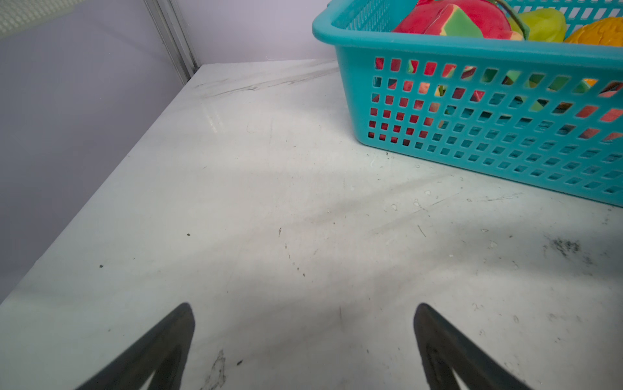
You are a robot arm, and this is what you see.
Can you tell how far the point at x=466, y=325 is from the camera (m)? Close to 0.128 meters.
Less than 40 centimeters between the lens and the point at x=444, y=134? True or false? True.
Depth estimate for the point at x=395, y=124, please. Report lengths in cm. Looks like 18.5 centimeters.
